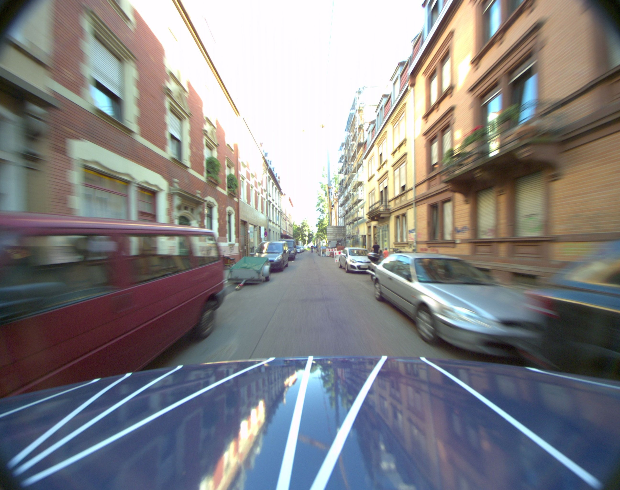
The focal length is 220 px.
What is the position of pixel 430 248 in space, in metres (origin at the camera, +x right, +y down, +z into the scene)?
(6.22, 0.08, 11.38)

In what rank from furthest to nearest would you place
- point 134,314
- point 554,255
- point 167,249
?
point 554,255 > point 167,249 > point 134,314

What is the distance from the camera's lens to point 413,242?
43.5 feet

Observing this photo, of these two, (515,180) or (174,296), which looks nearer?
(174,296)

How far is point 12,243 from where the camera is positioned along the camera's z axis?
1.52m

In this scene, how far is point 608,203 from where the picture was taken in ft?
15.0

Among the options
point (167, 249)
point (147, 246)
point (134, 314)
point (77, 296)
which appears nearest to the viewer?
point (77, 296)

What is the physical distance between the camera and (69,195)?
5176mm

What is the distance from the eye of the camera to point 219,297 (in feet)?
14.0

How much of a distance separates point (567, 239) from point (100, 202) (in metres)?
12.6

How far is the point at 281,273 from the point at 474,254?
952 cm

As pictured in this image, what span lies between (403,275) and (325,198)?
72.1 meters

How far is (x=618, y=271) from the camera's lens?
1517 mm

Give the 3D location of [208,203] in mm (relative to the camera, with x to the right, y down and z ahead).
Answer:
(-5824, -2477, 12323)

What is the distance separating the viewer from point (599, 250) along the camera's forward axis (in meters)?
4.73

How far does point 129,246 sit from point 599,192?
8.61 metres

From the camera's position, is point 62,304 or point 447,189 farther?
point 447,189

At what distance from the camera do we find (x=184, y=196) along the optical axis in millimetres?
9271

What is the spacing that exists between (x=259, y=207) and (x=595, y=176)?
78.5ft

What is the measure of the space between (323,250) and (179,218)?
24828mm

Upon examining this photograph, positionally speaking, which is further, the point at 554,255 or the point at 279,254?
the point at 279,254

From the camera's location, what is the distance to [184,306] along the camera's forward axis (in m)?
3.01

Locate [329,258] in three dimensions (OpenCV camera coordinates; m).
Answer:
(2.12, 1.36, 25.59)
